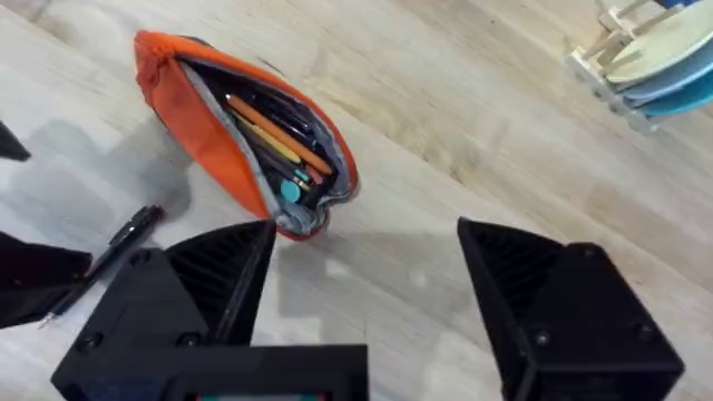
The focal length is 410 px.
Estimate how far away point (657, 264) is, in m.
0.450
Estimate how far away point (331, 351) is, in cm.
10.0
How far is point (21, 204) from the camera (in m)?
0.379
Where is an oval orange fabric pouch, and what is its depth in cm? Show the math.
Position in the image: (212, 139)
Edge pixels: (151, 31), (331, 205)
Span in pixels = sqrt((331 - 151)**2 + (205 - 31)**2) = 250 px
True span ~ 20.8 cm
Depth = focal length * true span / span in pixels = 410 * 20.8 / 250 = 34.1 cm
